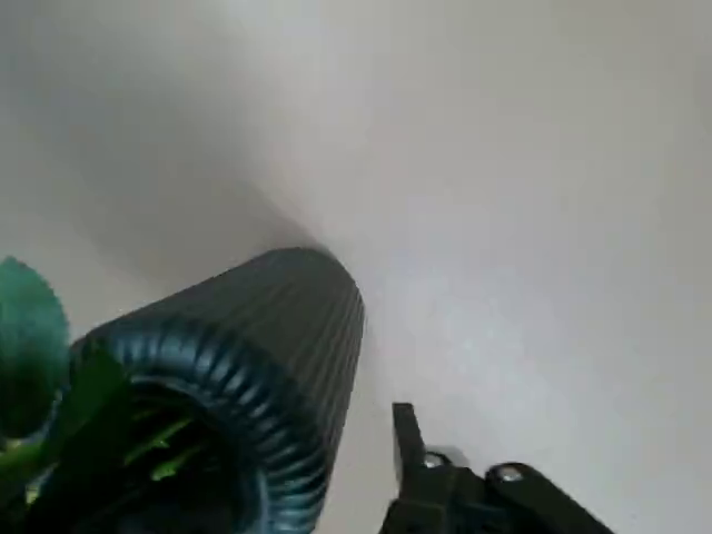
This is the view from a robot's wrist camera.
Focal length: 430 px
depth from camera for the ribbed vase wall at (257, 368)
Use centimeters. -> 13.5 cm
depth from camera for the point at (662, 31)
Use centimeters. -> 30.1 cm
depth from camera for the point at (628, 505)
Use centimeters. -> 35.1 cm
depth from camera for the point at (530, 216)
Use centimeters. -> 31.5 cm
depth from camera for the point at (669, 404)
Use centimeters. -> 34.1 cm
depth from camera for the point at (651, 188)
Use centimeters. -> 31.6 cm
